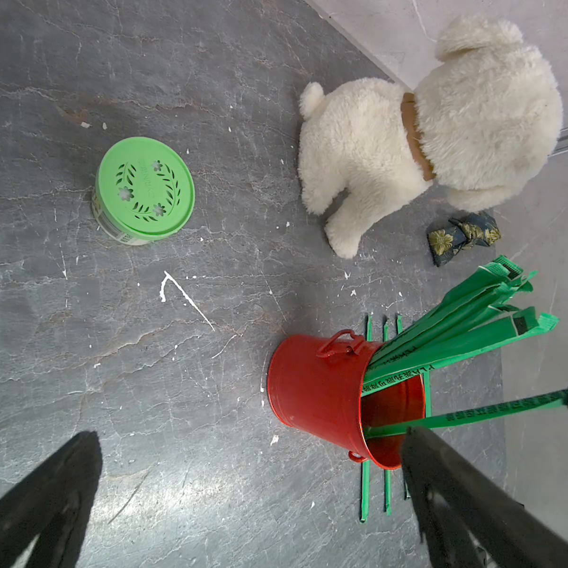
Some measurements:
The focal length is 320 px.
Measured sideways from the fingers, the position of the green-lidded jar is 75 mm to the left.
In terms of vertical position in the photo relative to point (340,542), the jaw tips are further up.
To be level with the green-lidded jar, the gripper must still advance 162 mm.
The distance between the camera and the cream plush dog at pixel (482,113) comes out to 259 mm.
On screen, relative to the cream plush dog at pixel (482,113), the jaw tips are lower.
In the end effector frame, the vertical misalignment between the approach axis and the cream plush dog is 79 mm up.
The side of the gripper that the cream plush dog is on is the right.
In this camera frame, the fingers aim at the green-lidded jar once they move up.
